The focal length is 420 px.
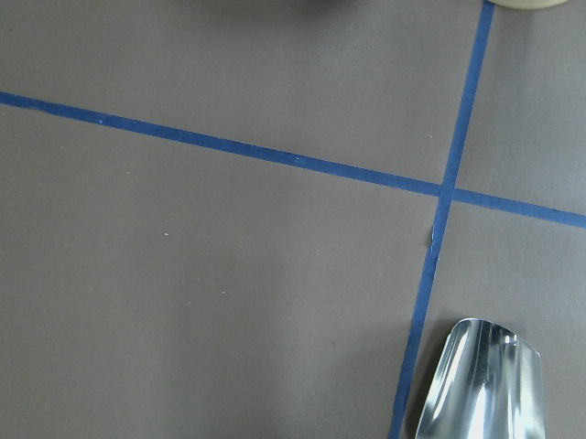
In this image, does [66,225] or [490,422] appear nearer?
[490,422]

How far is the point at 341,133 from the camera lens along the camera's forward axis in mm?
342

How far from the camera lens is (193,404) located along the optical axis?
13.54 inches

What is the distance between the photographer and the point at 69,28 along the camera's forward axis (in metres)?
0.349

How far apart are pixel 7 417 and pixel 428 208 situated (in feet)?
1.265

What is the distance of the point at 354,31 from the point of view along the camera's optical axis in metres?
0.342

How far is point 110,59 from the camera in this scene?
13.69 inches

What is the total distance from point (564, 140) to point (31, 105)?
43.4 centimetres

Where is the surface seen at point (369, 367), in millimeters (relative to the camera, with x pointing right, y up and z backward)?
(60, -120, -340)

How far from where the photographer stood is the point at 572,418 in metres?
0.336

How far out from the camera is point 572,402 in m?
0.337

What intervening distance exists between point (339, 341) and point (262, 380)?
70 mm

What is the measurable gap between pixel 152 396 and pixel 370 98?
300 millimetres

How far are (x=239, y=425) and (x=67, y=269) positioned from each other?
190mm

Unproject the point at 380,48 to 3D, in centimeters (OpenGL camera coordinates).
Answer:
(7.0, 13.7, -34.2)

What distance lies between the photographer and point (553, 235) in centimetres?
33.7

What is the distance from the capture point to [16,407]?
13.69 inches

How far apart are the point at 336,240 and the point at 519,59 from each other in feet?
0.676

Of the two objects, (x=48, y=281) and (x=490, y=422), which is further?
(x=48, y=281)

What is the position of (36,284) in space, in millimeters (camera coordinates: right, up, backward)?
(-213, -55, -348)
